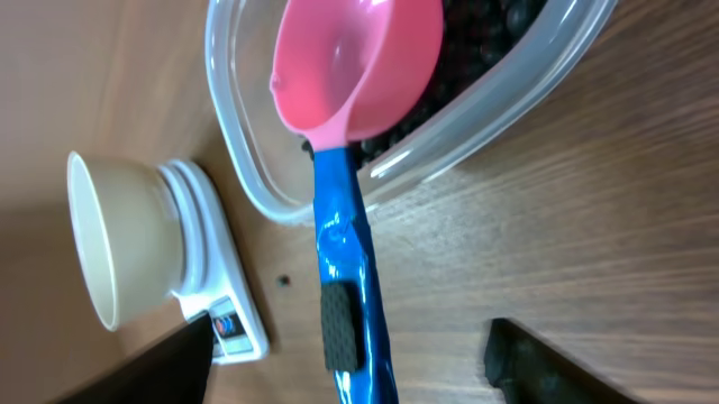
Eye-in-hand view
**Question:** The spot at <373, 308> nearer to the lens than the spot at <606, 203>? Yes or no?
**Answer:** yes

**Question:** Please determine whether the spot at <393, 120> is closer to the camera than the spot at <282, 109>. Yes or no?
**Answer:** yes

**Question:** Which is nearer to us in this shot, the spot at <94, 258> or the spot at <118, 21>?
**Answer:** spot at <94, 258>

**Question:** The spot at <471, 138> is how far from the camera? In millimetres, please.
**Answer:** 92

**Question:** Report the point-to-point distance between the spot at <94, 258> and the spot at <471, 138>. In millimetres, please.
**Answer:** 445

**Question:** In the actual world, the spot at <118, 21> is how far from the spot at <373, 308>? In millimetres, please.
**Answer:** 597

